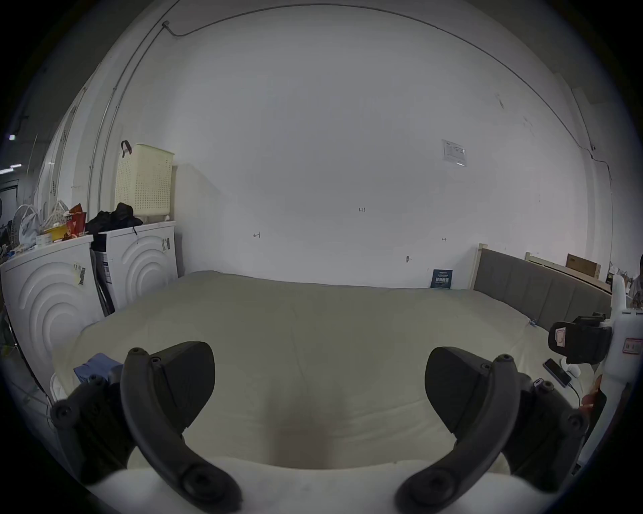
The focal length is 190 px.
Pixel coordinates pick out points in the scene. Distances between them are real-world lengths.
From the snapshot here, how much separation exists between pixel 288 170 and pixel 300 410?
45.33 inches

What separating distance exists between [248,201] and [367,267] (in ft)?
2.824

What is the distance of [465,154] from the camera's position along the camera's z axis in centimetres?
99.7

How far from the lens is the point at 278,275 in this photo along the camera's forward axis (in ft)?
3.938

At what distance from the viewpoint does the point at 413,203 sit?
1.093 m

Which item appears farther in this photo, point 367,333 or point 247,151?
point 247,151

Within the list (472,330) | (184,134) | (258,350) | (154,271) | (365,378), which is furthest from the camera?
(184,134)

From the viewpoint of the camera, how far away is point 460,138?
971mm

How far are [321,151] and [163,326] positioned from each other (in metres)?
1.196

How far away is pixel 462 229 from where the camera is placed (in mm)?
1112

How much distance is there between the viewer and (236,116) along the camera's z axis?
98.6 centimetres

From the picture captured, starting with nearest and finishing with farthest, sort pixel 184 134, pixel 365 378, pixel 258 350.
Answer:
pixel 365 378 → pixel 258 350 → pixel 184 134

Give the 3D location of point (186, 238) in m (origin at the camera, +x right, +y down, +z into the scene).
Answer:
(-0.994, -0.145, 1.164)

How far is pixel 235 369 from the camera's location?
1.354ft

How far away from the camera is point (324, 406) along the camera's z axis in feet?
1.103

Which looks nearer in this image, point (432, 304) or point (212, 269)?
point (432, 304)

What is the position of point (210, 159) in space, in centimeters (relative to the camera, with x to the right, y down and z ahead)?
(-76.4, -67.6, 105.1)

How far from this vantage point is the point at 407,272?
1.183 m

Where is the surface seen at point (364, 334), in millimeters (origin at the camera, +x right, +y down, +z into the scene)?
(151, 272, 626)

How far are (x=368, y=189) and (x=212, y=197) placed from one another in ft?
3.342

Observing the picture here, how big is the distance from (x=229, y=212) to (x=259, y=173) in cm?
31.6

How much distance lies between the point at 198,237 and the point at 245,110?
3.147ft
